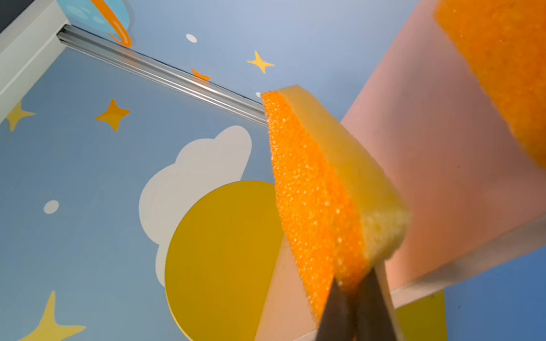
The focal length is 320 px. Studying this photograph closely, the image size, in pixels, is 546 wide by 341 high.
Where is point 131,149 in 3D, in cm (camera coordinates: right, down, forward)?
(-27.0, -4.8, 73.1)

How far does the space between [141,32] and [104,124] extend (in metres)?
0.193

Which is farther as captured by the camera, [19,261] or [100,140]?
[100,140]

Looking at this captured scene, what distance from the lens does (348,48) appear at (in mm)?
474

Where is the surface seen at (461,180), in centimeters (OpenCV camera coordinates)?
(7.3, 0.5, 11.7)

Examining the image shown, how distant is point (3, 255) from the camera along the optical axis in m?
0.672

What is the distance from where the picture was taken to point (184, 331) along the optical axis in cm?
41.8

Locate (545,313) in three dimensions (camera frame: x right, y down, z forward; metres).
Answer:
(0.289, 0.145, 0.323)

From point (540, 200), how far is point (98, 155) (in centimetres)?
75.4

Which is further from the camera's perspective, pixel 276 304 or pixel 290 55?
pixel 290 55

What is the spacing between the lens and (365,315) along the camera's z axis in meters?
0.078

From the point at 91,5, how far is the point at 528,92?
2.397 ft

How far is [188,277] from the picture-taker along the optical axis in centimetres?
44.3

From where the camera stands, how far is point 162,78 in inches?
29.35

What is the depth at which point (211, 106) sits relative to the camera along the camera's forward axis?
77.1cm

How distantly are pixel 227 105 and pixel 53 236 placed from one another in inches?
14.06

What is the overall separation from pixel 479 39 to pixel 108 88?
77.4cm

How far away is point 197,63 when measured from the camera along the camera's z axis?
0.683m

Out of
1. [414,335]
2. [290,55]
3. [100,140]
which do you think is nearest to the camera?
[414,335]

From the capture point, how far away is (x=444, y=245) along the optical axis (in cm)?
11.9

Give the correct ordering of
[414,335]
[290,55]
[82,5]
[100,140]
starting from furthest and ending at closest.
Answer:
[100,140]
[82,5]
[290,55]
[414,335]

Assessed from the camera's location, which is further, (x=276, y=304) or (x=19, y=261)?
(x=19, y=261)

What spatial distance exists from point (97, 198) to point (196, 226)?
320 mm
